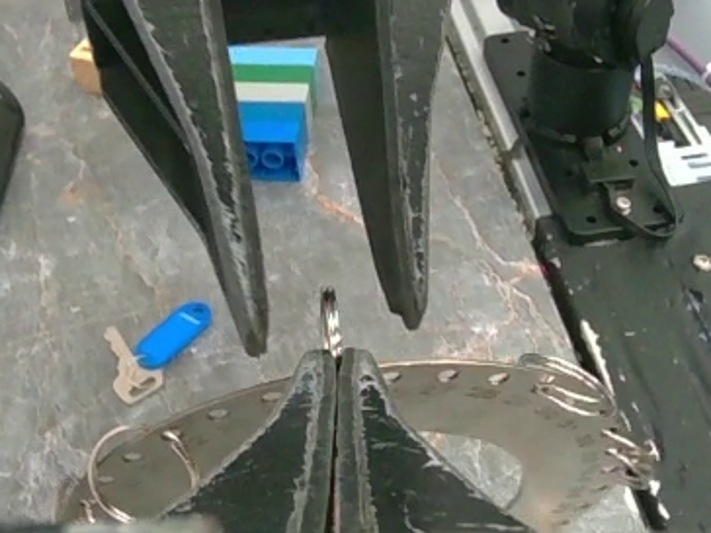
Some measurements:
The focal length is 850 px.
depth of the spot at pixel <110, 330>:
45.4cm.
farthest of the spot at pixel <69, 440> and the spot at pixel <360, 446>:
The spot at pixel <69, 440>.
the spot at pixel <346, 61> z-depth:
17.2cm.
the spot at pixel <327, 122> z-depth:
56.2cm.
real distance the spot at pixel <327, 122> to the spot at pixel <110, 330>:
20.4cm.
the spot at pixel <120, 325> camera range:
45.7cm.
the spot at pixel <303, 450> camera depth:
9.9cm.
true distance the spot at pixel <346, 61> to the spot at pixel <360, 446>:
9.5cm.
